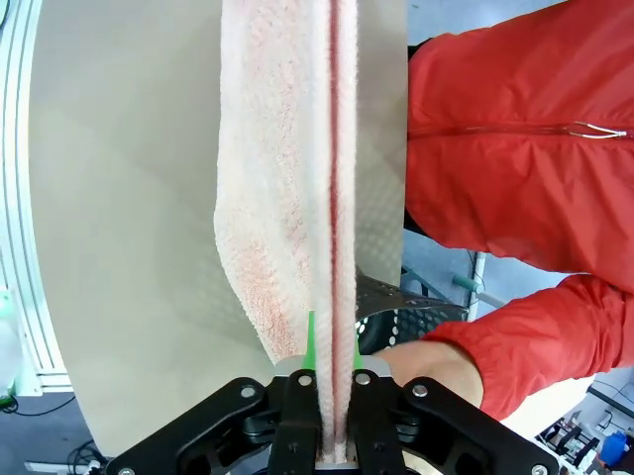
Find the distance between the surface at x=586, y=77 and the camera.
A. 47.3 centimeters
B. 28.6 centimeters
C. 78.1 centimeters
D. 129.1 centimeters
B
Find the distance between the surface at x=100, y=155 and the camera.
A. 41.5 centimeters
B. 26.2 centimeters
A
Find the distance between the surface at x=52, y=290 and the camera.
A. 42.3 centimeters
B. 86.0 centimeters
A
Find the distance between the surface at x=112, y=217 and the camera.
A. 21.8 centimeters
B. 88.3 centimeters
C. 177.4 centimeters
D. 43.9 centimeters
D
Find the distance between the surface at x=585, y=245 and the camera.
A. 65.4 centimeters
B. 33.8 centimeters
B
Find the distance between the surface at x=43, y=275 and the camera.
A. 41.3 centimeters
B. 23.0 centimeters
A
